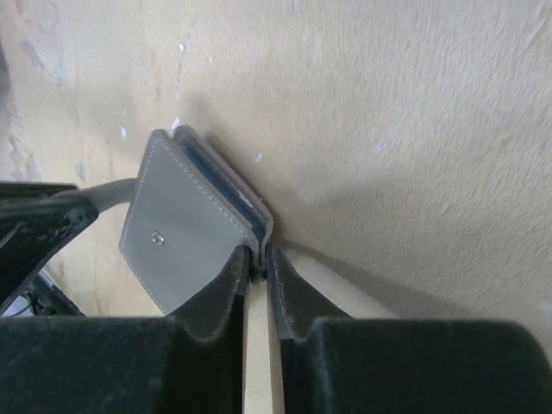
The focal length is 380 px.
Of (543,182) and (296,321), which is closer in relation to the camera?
(296,321)

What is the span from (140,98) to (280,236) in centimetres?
11.0

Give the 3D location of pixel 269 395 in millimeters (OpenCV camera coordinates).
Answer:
(-1, 31, 60)

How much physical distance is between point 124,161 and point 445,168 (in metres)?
0.19

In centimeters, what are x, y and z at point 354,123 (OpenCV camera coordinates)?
(2.5, -2.7, 12.3)

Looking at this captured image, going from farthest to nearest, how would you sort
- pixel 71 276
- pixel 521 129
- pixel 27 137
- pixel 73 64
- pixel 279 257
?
1. pixel 71 276
2. pixel 27 137
3. pixel 73 64
4. pixel 279 257
5. pixel 521 129

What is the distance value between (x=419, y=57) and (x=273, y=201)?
0.252ft

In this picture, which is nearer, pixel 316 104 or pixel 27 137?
pixel 316 104

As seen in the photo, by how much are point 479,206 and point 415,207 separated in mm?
18

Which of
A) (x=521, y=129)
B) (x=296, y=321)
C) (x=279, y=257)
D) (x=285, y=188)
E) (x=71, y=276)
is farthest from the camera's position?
(x=71, y=276)

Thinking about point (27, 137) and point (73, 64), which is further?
point (27, 137)

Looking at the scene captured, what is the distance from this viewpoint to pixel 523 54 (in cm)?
9.0

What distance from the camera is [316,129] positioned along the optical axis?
0.436 feet

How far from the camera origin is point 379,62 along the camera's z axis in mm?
112

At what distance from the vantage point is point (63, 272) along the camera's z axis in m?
0.39

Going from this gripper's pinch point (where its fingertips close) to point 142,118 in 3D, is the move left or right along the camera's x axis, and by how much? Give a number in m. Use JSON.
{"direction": "left", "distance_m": 0.066}

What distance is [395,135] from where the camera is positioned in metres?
0.12

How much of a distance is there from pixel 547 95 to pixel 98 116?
0.23 meters

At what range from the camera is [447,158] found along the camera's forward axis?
0.354 feet

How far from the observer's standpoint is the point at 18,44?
284mm

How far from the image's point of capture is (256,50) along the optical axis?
0.458 ft

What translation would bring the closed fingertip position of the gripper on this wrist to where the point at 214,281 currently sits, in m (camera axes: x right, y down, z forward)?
(-0.010, 0.003, -0.048)

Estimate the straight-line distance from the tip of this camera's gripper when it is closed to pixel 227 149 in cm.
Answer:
4.9

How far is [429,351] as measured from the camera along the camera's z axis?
32mm

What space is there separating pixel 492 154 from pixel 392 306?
0.203 feet

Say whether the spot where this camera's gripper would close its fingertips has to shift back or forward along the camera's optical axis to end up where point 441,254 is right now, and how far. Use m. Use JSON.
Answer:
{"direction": "back", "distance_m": 0.032}

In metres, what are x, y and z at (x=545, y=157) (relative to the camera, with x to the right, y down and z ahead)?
(0.066, -0.012, 0.093)
